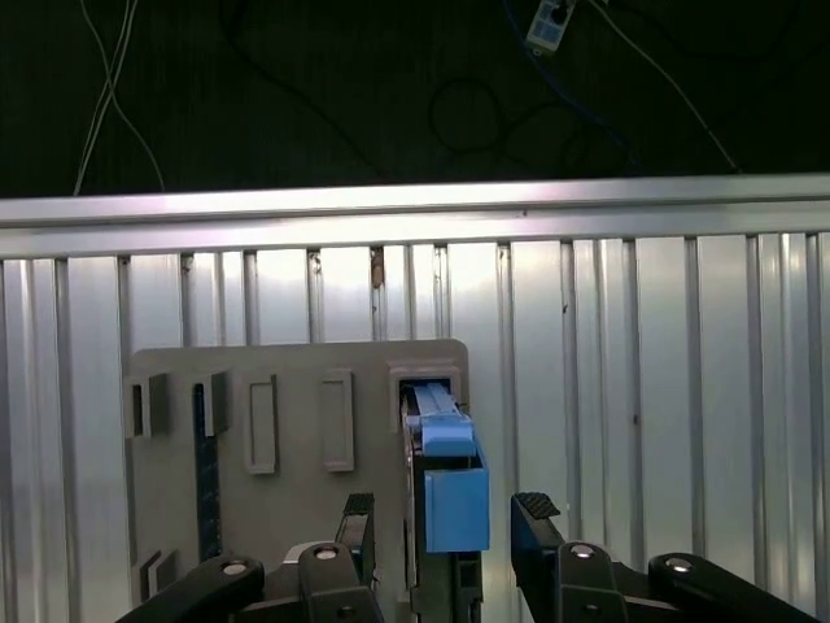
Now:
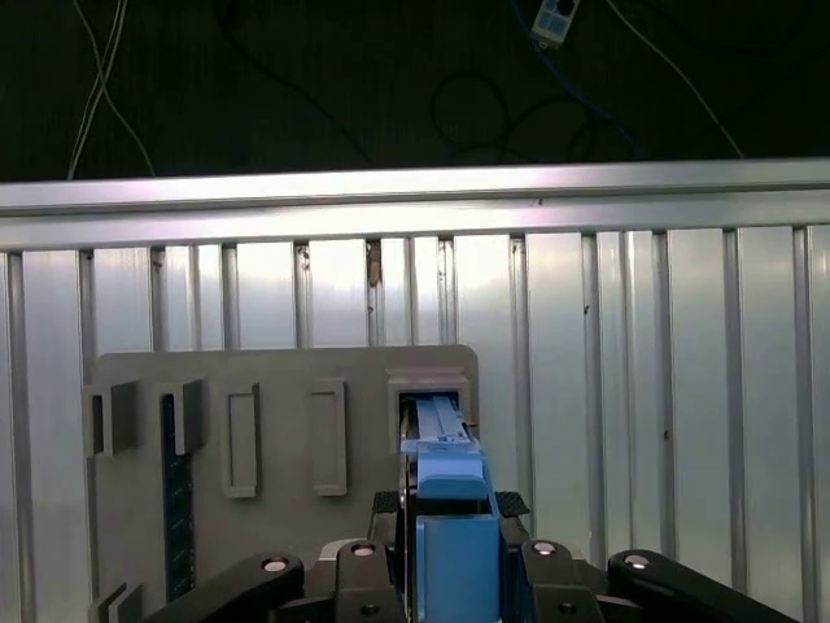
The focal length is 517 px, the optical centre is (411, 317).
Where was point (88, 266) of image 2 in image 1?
[125, 270]
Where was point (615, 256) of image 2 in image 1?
[589, 261]
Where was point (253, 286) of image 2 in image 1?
[271, 288]
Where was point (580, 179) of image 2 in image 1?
[559, 193]
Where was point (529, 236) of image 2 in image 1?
[514, 244]
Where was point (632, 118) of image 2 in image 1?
[623, 123]
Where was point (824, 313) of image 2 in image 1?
[773, 311]
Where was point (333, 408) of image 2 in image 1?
[342, 394]
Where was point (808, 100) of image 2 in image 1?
[793, 105]
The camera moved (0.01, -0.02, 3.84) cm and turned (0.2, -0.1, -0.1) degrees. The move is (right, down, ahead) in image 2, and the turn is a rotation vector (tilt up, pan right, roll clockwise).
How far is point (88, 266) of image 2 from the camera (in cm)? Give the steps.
Match in image 1: (125, 270)
Lens distortion: small
Corrected for the turn = (125, 270) rotated by (-0.2, 0.1, 0.1) degrees = (126, 271)
Parallax in x = 126 - 88 = 38 px
Pixels from centre = 126 - 411 = -285 px
Depth = (focal length * move right - pixels from centre * move ahead) / parallax = (517 * 0.01 - (-285) * 3.84) / 38 = (5.17 - (-1094.4)) / 38 = 1099.57 / 38 = 28.9 cm
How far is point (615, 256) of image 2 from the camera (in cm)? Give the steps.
Match in image 1: (589, 261)
Lens distortion: small
Corrected for the turn = (589, 261) rotated by (-0.2, 0.1, 0.1) degrees = (590, 263)
Parallax in x = 590 - 615 = -25 px
Pixels from centre = 590 - 411 = 179 px
Depth = (focal length * move right - pixels from centre * move ahead) / parallax = (517 * 0.01 - 179 * 3.84) / (-25) = (5.17 - 687.36) / (-25) = -682.19 / (-25) = 27.3 cm
